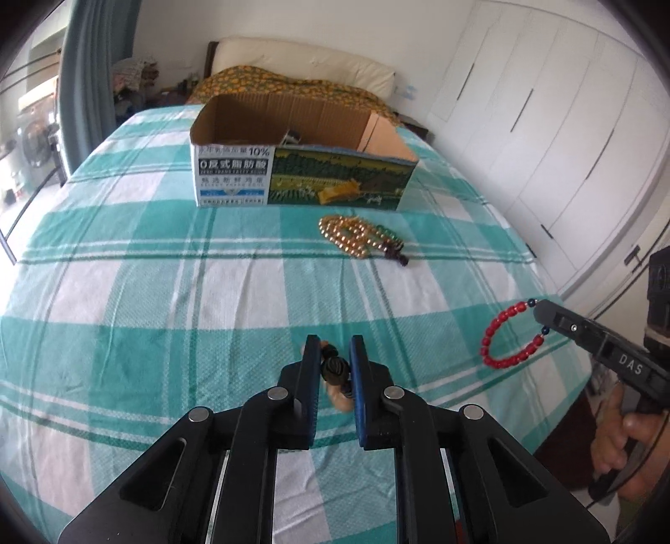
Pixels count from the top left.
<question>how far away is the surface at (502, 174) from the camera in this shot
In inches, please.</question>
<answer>67.5 inches</answer>
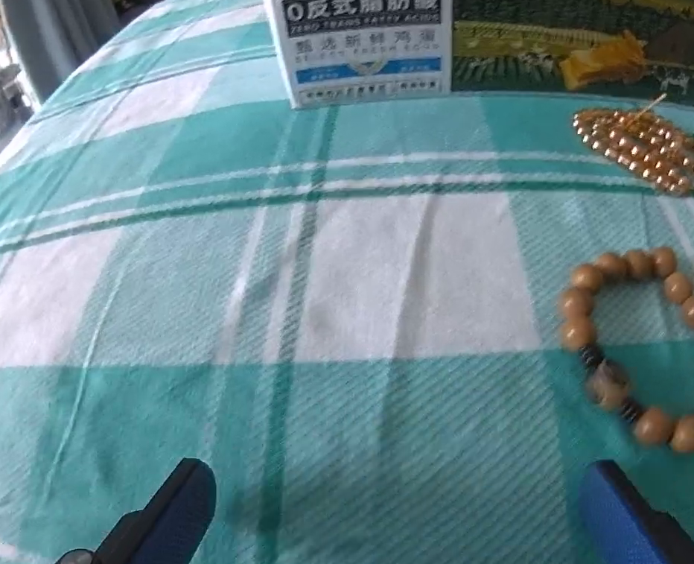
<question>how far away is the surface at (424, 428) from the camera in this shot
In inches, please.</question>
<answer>4.7 inches</answer>
